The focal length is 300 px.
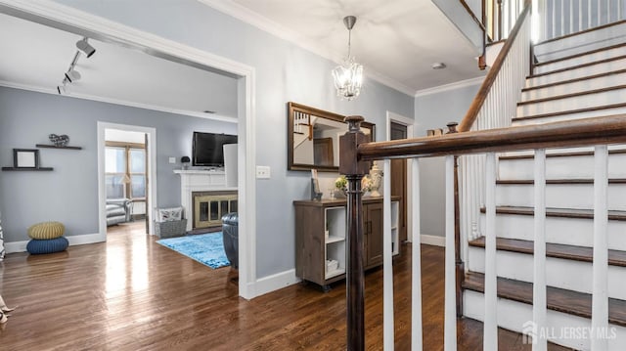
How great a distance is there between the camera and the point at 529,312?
1.62 meters

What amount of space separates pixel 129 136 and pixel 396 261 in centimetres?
749

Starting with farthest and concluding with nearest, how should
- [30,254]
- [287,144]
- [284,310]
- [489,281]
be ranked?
[30,254] → [287,144] → [284,310] → [489,281]

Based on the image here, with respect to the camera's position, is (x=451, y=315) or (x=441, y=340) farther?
(x=441, y=340)

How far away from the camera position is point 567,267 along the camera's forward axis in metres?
1.67

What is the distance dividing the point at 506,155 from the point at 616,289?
1274mm

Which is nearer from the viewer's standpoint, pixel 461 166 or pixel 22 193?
pixel 461 166

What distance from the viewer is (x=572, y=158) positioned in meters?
2.20

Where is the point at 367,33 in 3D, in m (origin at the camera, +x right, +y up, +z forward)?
(0.55, 1.43, 2.99)

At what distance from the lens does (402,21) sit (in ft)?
9.03

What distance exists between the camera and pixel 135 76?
13.5 ft

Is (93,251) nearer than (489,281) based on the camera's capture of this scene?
No

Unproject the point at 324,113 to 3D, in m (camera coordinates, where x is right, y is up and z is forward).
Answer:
(0.13, 0.70, 3.38)

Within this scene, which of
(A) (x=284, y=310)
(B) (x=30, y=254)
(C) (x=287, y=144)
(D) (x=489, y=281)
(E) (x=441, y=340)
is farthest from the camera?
(B) (x=30, y=254)

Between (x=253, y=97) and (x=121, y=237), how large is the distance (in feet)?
14.9

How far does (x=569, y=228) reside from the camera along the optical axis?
72.9 inches

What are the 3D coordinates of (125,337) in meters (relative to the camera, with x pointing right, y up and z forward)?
(-1.26, -1.09, 1.98)

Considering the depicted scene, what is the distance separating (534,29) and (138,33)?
4766mm

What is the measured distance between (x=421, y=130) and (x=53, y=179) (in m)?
5.97

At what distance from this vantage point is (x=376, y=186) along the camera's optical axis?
12.1 feet

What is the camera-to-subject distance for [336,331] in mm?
2057

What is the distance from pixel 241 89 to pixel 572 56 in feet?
12.3

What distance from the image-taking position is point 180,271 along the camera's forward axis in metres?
3.42
